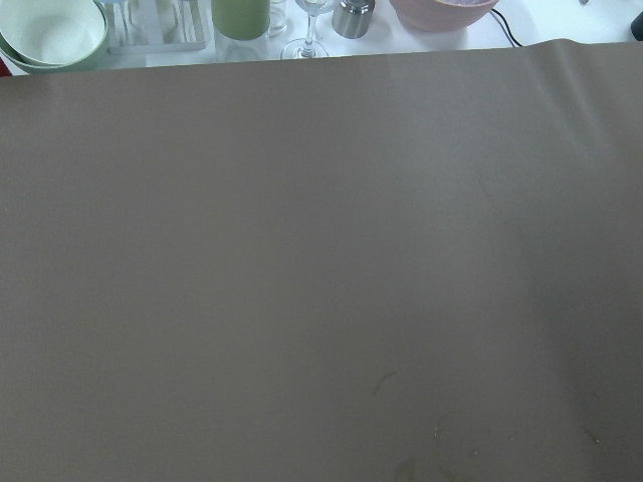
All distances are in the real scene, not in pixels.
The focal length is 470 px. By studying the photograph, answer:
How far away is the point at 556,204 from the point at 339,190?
25.2cm

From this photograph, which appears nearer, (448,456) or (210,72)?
(448,456)

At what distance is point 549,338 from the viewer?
1.554 ft

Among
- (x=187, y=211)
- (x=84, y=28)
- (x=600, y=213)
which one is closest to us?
(x=187, y=211)

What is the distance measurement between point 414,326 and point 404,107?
259mm

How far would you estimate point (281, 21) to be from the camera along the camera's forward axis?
0.690 meters

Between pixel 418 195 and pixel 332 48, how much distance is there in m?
0.312

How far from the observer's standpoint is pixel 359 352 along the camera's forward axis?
44.1 cm

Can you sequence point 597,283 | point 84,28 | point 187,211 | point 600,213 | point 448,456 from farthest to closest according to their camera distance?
1. point 84,28
2. point 600,213
3. point 597,283
4. point 187,211
5. point 448,456

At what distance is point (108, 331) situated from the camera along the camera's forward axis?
416mm

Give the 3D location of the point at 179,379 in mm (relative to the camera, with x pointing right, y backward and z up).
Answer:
(-125, -410, -119)

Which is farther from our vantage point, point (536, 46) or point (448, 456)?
point (536, 46)

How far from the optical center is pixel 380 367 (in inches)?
17.30

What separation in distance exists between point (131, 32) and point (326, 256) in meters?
0.436

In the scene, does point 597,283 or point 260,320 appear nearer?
point 260,320

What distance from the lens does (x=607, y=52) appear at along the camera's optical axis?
633mm

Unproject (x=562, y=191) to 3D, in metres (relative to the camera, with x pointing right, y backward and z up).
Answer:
(0.278, -0.541, 0.061)

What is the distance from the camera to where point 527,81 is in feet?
1.945

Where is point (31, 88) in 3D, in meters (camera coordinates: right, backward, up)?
(-0.306, -0.490, 0.163)

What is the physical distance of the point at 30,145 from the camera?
46.7cm

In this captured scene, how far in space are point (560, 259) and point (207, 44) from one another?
0.532m

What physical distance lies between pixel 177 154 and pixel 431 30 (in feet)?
1.502

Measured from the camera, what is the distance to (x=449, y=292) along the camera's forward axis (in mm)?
476
